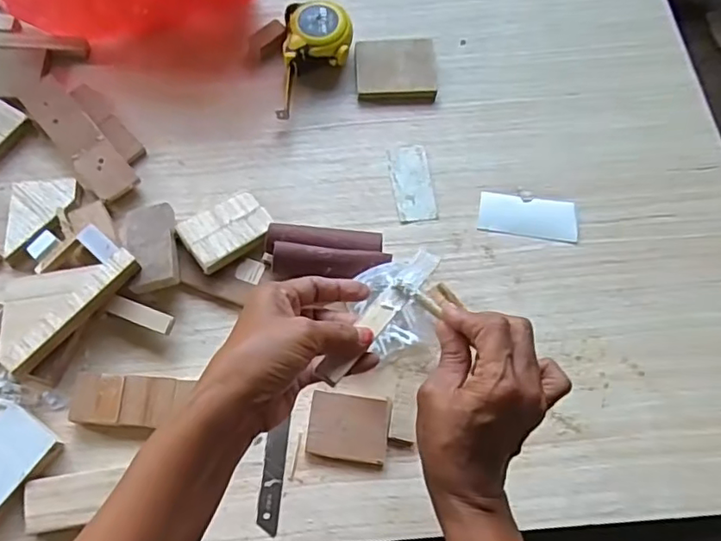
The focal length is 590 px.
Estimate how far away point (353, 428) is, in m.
0.475
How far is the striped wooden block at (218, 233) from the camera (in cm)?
54.1
